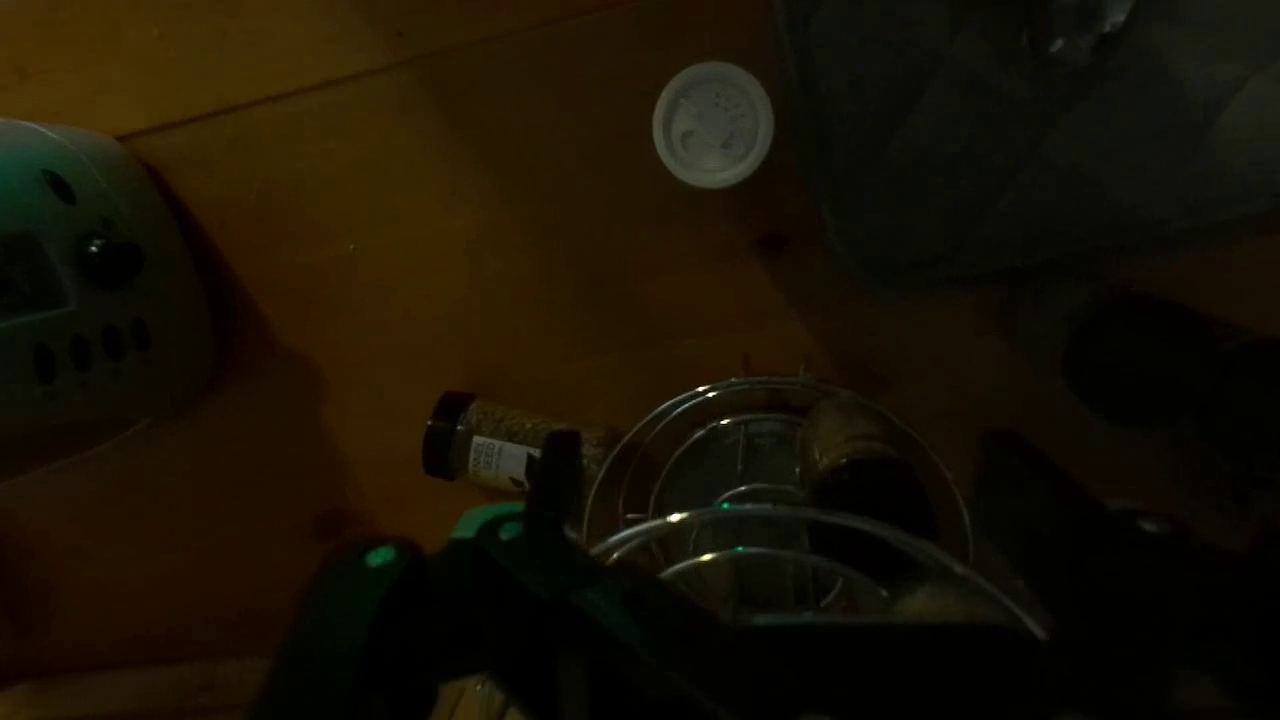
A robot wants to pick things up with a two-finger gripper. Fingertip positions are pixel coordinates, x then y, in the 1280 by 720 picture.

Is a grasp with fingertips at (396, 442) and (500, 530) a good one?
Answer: No

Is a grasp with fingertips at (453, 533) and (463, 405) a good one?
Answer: No

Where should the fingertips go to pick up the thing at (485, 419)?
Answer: [[477, 494], [508, 369]]

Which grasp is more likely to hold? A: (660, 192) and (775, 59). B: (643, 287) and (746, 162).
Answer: A

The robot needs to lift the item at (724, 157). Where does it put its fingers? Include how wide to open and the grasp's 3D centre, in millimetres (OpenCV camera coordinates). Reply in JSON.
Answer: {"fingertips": [[687, 207], [753, 45]], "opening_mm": 63, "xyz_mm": [28, -89, 276]}

